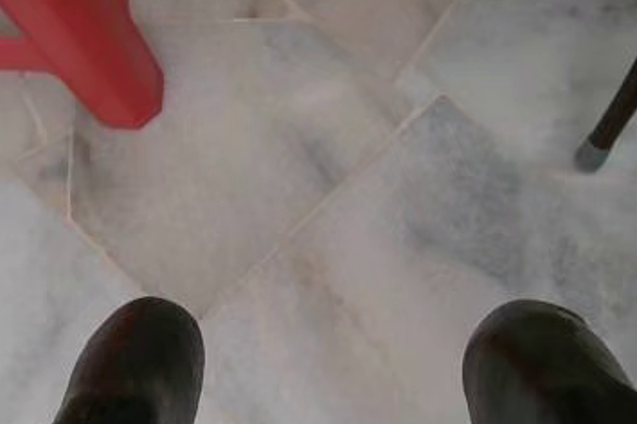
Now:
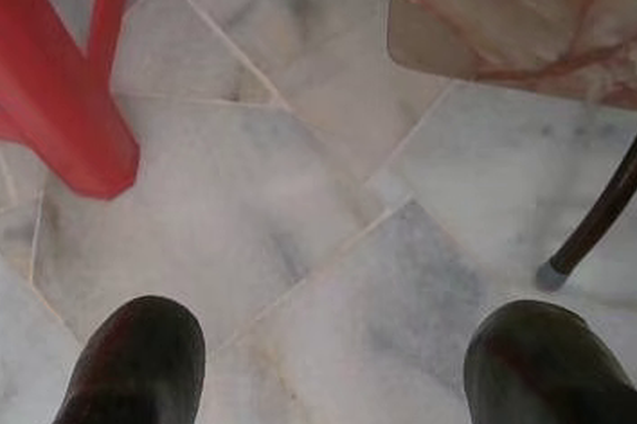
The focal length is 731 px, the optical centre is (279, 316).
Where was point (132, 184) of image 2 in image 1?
[159, 111]
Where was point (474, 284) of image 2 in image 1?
[512, 173]
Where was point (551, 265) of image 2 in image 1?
[590, 142]
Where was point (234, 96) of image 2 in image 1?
[252, 13]
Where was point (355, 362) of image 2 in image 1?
[398, 262]
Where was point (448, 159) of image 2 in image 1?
[474, 51]
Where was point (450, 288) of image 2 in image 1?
[488, 179]
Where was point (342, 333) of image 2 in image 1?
[383, 235]
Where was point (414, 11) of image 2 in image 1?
out of view
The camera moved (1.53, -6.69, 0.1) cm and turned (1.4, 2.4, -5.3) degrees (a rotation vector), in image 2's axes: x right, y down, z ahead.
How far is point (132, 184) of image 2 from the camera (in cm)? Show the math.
Same point in image 1: (159, 111)
Lens distortion: small
Without the rotation = (159, 111) rotated by (-1.4, -2.4, 5.3) degrees = (147, 117)
Disparity in y = 117 - 184 = -67 px
Pixels from centre = 117 - 316 = -199 px
Depth = (focal length * move down - pixels from centre * move ahead) / disparity = (731 * (-6.69) - (-199) * 0.1) / (-67) = (-4890.39 - (-19.9)) / (-67) = -4870.49 / (-67) = 72.7 cm
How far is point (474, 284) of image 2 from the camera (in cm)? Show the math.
Same point in image 1: (512, 173)
Lens distortion: small
Without the rotation = (512, 173) rotated by (-1.4, -2.4, 5.3) degrees = (489, 213)
Disparity in y = 213 - 284 = -71 px
Pixels from centre = 213 - 316 = -103 px
Depth = (focal length * move down - pixels from centre * move ahead) / disparity = (731 * (-6.69) - (-103) * 0.1) / (-71) = (-4890.39 - (-10.3)) / (-71) = -4880.09 / (-71) = 68.7 cm
